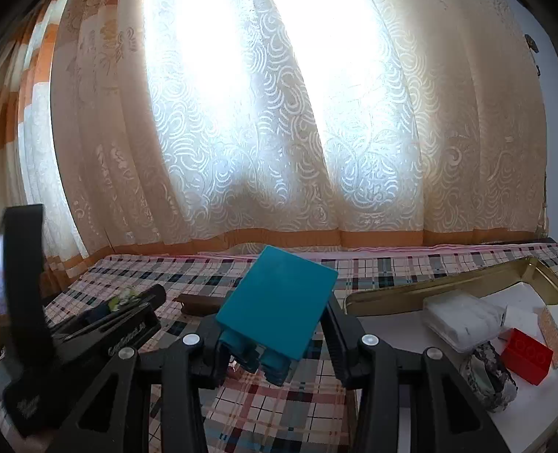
Input: What's the camera depth reading for the point at [243, 307] (mm)?
Output: 71mm
Input: does the gold metal tray at pixel [404, 296] sit closer to the lens than the teal brick at pixel [280, 305] does
Output: No
Input: Say how far the gold metal tray at pixel [404, 296] is from the teal brick at pixel [280, 305]. [mm]
Output: 170mm
Input: What's the front-to-back distance from the point at [254, 296] to the white box at pixel [459, 319], relative to the camera (mm)?
Output: 54mm
Input: the depth at the point at [267, 158] (mm)?
Output: 329mm
Input: Depth comparison between the point at [135, 171] and the point at [350, 114]: which is farther?
Output: The point at [135, 171]
Input: Give the depth of the point at [450, 217] relative to the camera. [mm]
Output: 290mm
Input: If you measured straight from the point at [254, 296] to the white box at pixel [459, 319] with a ruler, what would you get (mm)?
Output: 175mm
